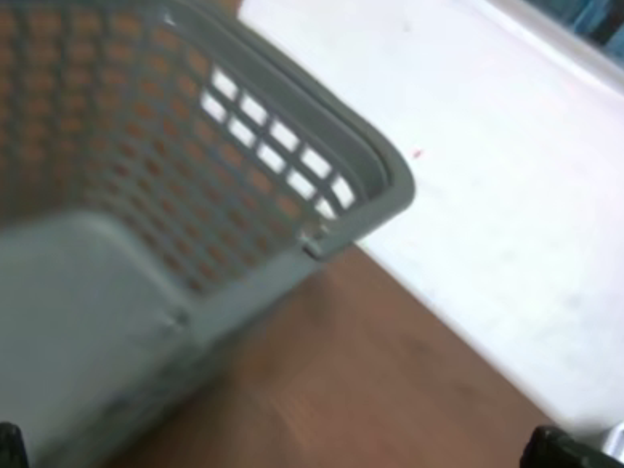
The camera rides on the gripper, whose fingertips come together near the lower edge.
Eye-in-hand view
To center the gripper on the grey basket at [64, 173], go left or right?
Left.

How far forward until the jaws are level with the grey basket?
39.0 cm.

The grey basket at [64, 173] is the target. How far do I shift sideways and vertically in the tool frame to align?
Left by 18.6 cm, down by 5.7 cm.

